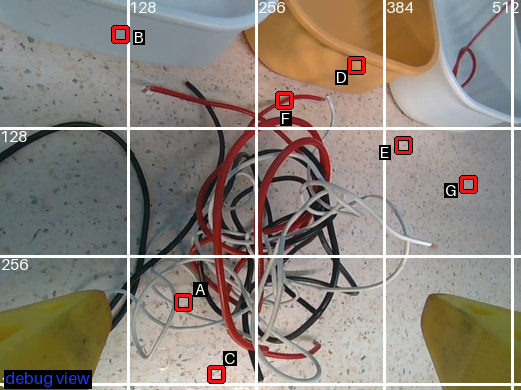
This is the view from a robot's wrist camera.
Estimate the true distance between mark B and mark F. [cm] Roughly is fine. 13 cm
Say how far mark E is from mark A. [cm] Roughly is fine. 26 cm
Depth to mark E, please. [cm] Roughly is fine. 32 cm
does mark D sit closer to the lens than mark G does yes
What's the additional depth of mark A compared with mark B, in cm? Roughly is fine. 3 cm
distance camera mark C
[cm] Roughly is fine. 18 cm
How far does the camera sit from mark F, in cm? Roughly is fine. 25 cm
